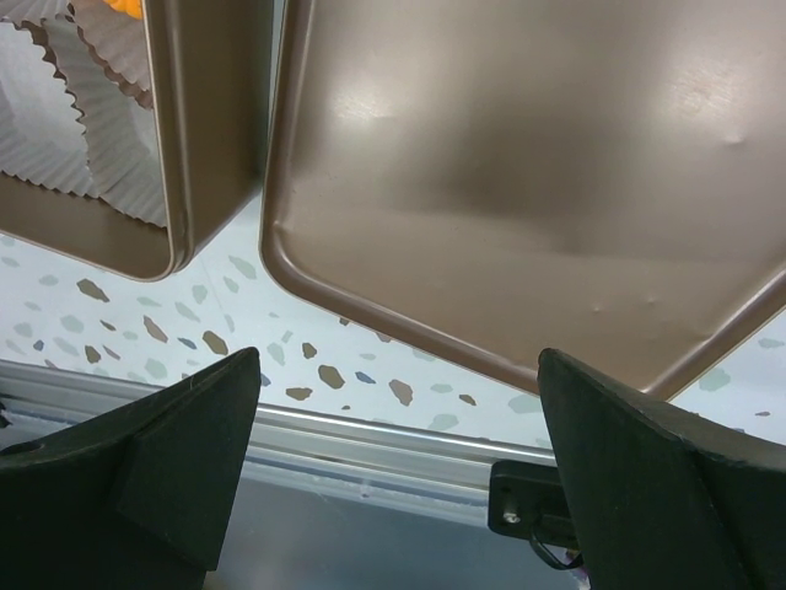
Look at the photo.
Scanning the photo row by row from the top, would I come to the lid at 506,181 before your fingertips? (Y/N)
Y
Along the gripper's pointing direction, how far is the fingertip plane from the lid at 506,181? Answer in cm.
Approximately 6.1 cm
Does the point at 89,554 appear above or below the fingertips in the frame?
Below
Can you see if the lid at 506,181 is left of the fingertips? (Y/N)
N
